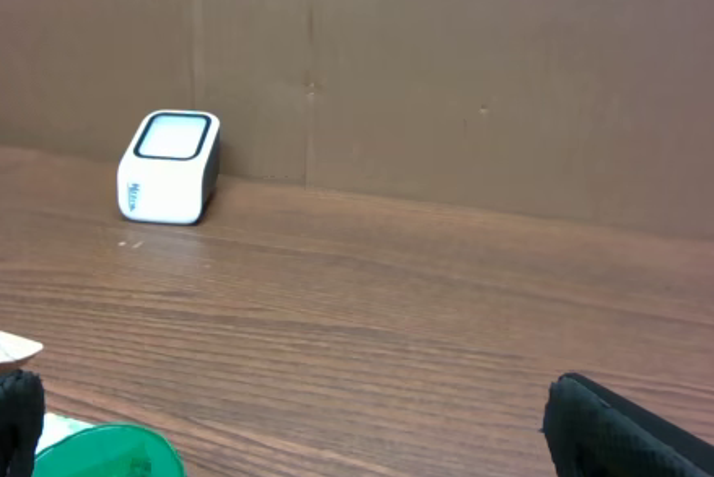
Input: Distance of the green-lidded jar at pixel 114,461 from the gripper fingertips? [mm] Reply in plain English.
Output: approx 139 millimetres
